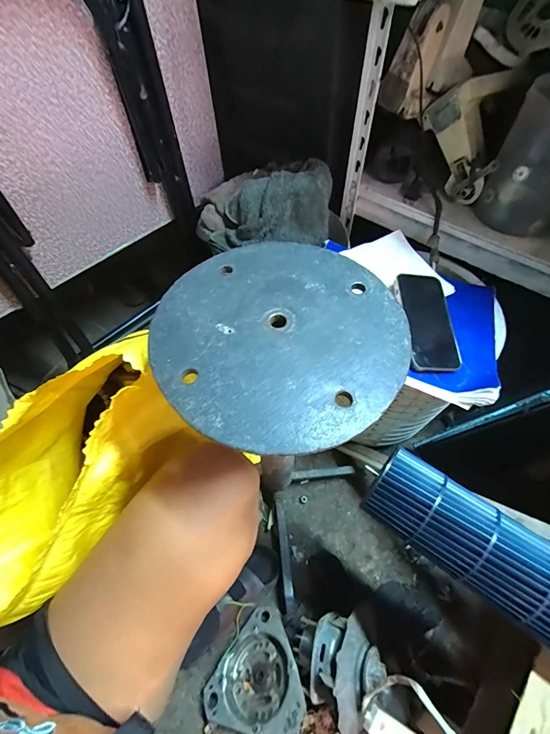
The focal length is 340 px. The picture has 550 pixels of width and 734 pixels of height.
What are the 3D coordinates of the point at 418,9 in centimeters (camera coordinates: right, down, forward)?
(21.3, -53.1, 51.1)

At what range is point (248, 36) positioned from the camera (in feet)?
2.036

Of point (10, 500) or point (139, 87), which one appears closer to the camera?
point (10, 500)

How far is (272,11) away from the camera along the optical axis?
1.977 ft

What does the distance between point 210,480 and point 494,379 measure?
42.7cm

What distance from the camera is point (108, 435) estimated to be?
376 millimetres

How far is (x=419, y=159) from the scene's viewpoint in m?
0.600

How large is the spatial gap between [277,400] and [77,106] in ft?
1.916

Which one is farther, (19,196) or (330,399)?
(19,196)

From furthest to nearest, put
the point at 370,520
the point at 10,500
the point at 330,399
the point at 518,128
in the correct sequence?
the point at 370,520
the point at 518,128
the point at 10,500
the point at 330,399

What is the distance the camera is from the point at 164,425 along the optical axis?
16.85 inches

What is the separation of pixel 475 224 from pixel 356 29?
0.339m

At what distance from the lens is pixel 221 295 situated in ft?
1.008

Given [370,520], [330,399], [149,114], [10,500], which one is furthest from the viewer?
[370,520]

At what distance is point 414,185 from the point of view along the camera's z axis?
2.038ft

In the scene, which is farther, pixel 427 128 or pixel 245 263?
pixel 427 128

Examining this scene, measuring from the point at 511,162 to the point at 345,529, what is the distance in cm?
71.3

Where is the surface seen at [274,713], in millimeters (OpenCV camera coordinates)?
(-1, 548, 534)

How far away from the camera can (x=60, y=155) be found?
0.534 metres

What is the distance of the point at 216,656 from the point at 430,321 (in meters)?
0.683

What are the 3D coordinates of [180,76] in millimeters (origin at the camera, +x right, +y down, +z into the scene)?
(-163, -504, 598)

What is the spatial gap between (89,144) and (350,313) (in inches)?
21.32

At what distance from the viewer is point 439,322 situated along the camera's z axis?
0.519m
